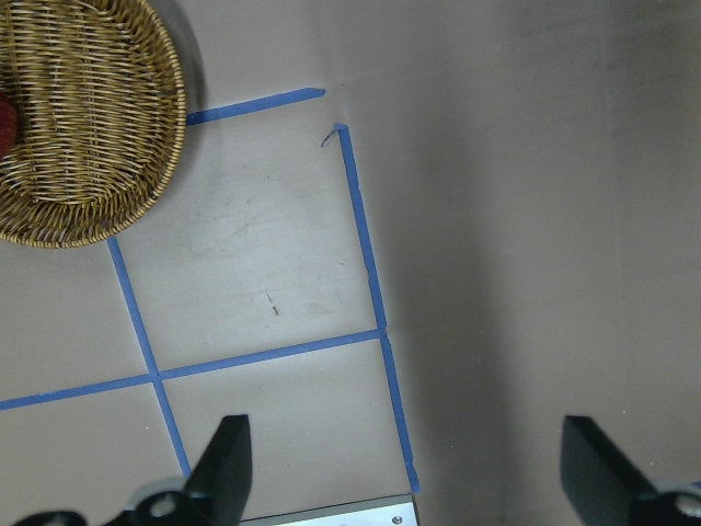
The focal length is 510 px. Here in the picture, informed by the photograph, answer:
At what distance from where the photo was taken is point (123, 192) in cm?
46.1

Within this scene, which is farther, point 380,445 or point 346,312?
point 380,445

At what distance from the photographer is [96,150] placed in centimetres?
45.5

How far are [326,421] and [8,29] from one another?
463 mm

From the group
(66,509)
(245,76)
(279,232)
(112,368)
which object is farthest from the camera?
(66,509)

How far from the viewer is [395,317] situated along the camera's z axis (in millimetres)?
502

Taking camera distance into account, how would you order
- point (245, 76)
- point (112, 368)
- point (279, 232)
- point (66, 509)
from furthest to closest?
point (66, 509), point (112, 368), point (279, 232), point (245, 76)

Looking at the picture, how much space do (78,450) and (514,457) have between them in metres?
0.462

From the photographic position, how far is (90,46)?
0.435 meters

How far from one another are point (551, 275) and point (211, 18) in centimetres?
39.0

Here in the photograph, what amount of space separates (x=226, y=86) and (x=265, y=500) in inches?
16.83

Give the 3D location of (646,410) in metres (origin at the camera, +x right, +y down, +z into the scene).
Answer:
(0.306, 0.156, 0.530)

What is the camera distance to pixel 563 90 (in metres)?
0.452

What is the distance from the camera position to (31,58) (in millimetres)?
436

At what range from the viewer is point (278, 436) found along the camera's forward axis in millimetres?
532

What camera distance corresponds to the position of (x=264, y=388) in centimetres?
51.8

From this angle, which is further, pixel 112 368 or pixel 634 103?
pixel 112 368

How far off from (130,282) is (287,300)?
15.2cm

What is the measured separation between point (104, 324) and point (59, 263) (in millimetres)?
72

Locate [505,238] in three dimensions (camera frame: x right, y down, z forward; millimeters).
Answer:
(143, -22, 484)

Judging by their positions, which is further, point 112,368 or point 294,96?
point 112,368

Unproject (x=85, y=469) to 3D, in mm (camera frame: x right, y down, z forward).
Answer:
(-287, 222, 538)

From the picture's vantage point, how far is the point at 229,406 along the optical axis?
0.523 meters
